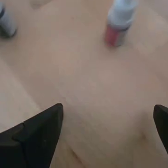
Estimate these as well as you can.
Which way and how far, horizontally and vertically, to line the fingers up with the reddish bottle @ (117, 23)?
right: 0.2 inches, up: 2.3 inches
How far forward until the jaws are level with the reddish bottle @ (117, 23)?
0.6 inches
